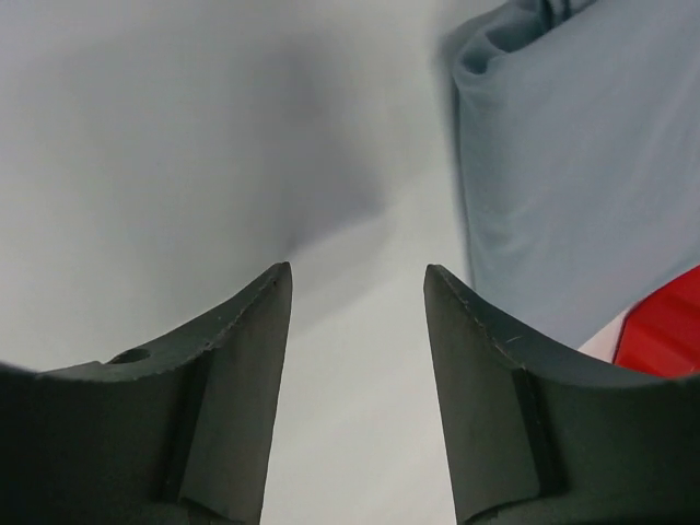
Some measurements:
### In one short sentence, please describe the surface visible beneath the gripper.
It is a plain, smooth, pale surface with soft shadows.

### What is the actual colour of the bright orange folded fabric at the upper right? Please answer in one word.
Grey

### Let me know the depth of the spot at column 140, row 68. Report lengths in centimetres.
10.8 centimetres

### How far is the spot at column 127, row 123 away from the spot at column 593, row 183 in centimetres?
20.0 centimetres

### Find the distance between the grey t-shirt at pixel column 569, row 175 and the spot at column 679, row 313. Report lengths in centimetres.
30.8 centimetres

### How far into the scene is the grey t-shirt at pixel column 569, row 175, counting from the camera in centimetres?
19.1 centimetres

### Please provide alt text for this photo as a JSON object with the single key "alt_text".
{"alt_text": "Two dark gripper fingers above a pale surface, with a folded grey cloth and part of a red object at the right."}

